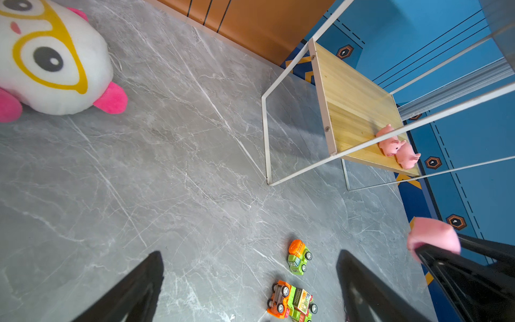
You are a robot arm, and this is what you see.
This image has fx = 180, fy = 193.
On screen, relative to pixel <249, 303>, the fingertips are higher.
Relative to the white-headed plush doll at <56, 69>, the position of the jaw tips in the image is lower.
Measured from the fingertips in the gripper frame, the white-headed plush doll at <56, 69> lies 19.8 cm to the left, 8.1 cm up and 13.9 cm forward.
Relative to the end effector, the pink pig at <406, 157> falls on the right.
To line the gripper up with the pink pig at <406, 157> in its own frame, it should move 28.1 cm to the right and 5.7 cm down.
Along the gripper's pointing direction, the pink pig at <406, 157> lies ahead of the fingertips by 22.9 cm.
